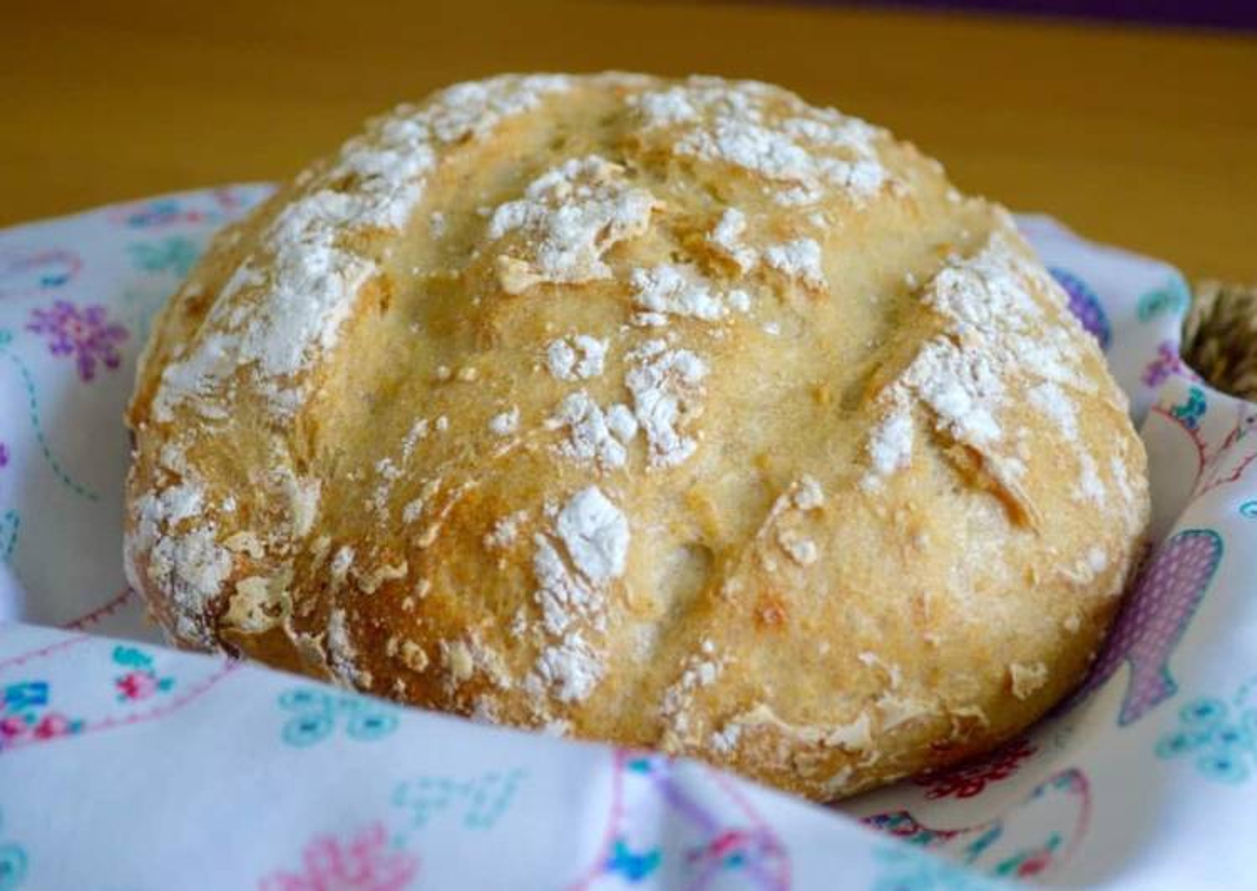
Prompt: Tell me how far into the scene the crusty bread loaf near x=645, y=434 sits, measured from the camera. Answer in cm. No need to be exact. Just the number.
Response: 48

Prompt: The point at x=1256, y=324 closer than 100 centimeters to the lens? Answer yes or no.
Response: Yes.

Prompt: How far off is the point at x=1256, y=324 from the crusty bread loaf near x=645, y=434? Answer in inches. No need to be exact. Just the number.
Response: 8

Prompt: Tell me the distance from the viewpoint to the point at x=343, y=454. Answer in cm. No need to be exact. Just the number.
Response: 50

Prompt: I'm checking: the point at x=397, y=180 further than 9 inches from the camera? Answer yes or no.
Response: Yes.

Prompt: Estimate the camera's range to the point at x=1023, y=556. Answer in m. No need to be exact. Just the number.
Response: 0.49

